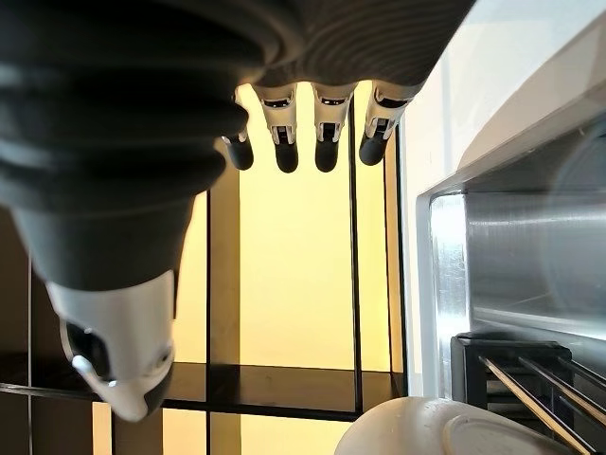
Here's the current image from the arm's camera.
- Tell me how far into the scene the point at 130,370 sits, measured from the camera. Answer in centimeters.
- 7.0 centimetres
- How far is the point at 173,262 from where the picture was taken in centimeters?
- 6.5 centimetres
- What's the spatial distance between the point at 99,297 and the point at 59,142 in centimeters?
- 2.9 centimetres
- Need the farther of the point at 59,142 and the point at 307,62 from the camera.
- the point at 307,62
